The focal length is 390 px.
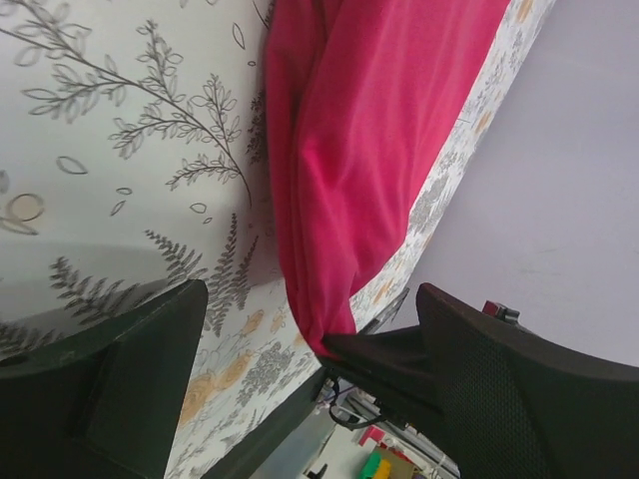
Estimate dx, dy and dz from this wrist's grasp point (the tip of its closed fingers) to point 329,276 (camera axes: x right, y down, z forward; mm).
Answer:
(9, -3, 24)

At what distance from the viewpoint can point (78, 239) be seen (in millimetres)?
108

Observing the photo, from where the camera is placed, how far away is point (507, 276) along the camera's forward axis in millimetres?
742

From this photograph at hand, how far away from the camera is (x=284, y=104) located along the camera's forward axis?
144 mm

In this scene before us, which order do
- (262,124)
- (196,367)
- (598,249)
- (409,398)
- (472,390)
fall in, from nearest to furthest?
(472,390) < (262,124) < (409,398) < (196,367) < (598,249)

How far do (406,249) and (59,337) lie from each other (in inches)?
20.66

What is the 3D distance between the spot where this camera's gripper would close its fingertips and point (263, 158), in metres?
0.06

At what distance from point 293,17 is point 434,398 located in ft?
0.52

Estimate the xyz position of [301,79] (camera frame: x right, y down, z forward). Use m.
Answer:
(-0.004, -0.060, 0.143)

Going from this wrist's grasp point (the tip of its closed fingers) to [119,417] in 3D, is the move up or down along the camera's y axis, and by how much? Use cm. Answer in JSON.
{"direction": "down", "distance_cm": 2.1}

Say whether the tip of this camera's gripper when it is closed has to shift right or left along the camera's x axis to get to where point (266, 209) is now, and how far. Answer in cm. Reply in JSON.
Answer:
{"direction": "left", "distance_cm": 2.0}

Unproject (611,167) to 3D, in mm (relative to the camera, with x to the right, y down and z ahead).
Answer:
(496, -126, 639)

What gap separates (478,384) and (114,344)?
8.5 cm

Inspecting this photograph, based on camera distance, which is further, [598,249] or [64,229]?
[598,249]

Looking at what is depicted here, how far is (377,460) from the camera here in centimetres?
221.0

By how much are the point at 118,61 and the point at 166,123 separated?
0.02m

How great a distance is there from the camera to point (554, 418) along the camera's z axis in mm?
64

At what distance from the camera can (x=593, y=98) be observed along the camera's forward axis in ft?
2.08

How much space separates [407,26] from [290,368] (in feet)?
0.96

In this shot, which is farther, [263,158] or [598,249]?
[598,249]

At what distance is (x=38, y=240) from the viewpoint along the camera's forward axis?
98mm

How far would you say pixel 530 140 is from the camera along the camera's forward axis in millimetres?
683

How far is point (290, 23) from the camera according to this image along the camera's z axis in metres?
0.13

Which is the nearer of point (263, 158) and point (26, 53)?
point (26, 53)

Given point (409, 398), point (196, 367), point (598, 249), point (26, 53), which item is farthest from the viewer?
point (598, 249)

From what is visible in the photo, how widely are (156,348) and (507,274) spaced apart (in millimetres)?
761

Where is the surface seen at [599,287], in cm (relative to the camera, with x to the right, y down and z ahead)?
(50.3, 7.8, 67.6)
